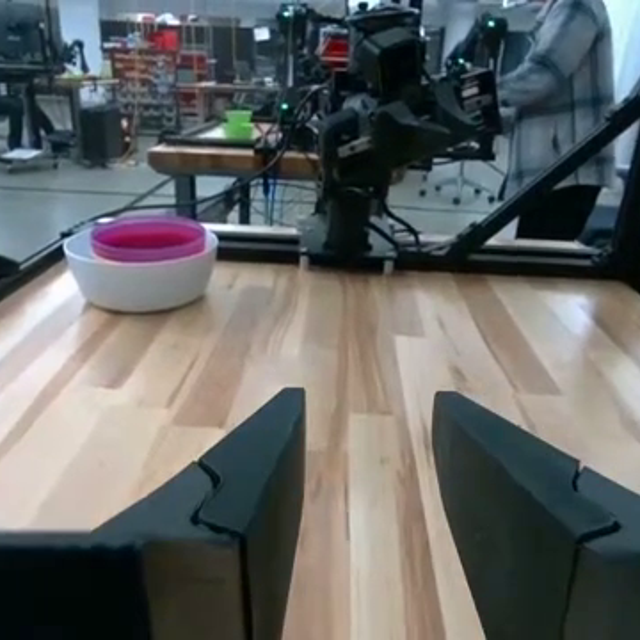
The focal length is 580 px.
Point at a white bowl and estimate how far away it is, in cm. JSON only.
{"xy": [127, 287], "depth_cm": 57.2}
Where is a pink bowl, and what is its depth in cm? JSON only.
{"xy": [162, 232], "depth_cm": 66.6}
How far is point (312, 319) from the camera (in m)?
0.594
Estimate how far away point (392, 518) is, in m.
0.336
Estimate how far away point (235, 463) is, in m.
0.074
